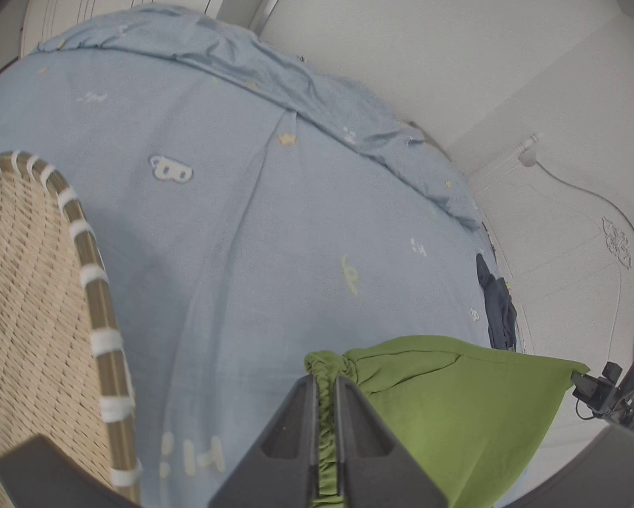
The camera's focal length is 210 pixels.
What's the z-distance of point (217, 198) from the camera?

198mm

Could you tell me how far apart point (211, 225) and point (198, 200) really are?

31mm

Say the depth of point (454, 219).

615mm

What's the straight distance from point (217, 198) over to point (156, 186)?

62mm

